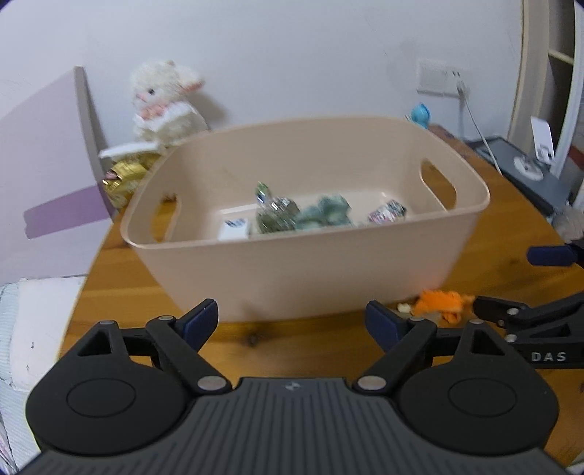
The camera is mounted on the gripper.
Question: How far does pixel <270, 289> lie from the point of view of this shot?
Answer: Roughly 197 millimetres.

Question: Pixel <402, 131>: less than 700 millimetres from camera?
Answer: Yes.

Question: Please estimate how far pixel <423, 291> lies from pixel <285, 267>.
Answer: Roughly 139 millimetres.

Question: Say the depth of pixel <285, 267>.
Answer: Roughly 178 millimetres.

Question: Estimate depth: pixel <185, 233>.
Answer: Roughly 295 millimetres.

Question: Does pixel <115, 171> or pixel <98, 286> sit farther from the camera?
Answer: Pixel <115, 171>.

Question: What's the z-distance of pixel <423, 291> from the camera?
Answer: Roughly 229 millimetres.

